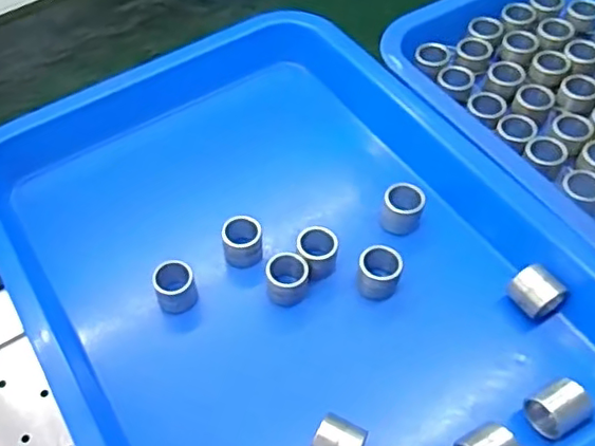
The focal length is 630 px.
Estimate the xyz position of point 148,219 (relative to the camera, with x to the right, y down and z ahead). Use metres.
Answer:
(-0.122, -0.003, 0.499)

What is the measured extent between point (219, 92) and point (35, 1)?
0.234 m

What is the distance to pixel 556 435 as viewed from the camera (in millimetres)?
336

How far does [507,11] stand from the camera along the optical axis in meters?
0.529

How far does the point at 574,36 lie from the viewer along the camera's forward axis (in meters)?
0.513

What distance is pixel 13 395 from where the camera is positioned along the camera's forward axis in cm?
34.7

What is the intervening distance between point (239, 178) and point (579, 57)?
0.863 ft

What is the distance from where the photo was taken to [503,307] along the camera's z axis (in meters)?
0.394

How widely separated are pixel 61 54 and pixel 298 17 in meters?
0.213

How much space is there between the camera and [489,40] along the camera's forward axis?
50.8cm

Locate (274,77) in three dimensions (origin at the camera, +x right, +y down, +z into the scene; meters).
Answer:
(-0.021, -0.112, 0.504)

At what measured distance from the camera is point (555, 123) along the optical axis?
1.495 ft

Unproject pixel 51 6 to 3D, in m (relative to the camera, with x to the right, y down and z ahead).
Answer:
(-0.233, -0.202, 0.583)

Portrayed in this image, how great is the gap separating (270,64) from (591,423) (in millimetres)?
324

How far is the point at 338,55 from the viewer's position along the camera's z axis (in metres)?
0.482

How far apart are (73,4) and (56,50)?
0.215 ft

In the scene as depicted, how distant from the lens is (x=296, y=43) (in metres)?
0.491

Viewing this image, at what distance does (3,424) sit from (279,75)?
32.2 cm
